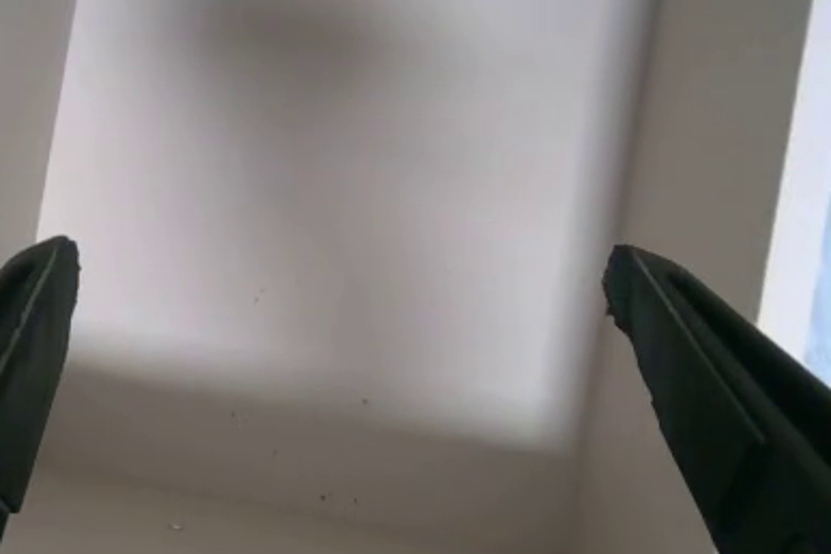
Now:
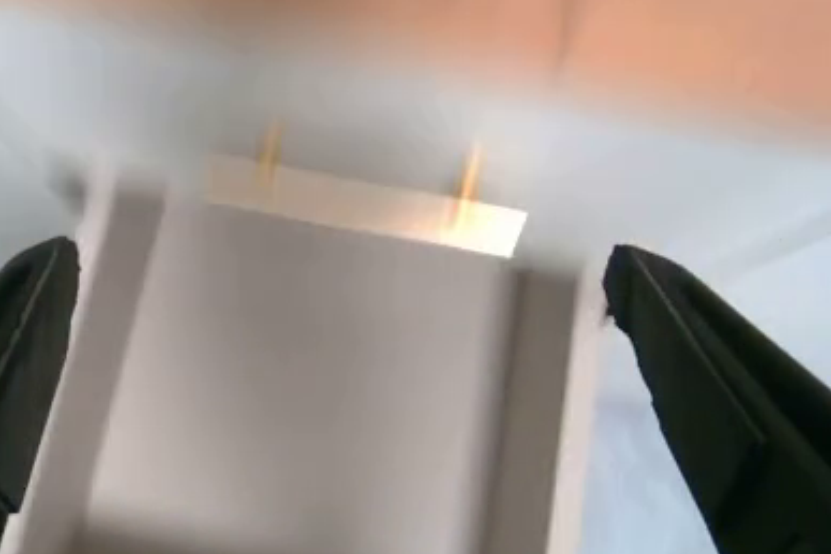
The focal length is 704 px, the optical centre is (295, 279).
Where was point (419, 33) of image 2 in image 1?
out of view
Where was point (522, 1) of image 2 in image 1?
out of view
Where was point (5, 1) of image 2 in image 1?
out of view
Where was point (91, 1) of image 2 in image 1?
out of view
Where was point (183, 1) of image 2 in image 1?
out of view
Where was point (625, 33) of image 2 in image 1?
out of view
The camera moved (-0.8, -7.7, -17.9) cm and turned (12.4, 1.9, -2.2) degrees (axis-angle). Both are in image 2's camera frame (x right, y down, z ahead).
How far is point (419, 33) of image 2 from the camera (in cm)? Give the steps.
Match in image 1: out of view, so can't triangulate
Depth by eye ≈ 20.1 cm
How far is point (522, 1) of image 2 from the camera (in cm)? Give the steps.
Match in image 1: out of view, so can't triangulate
Depth by eye ≈ 20.5 cm
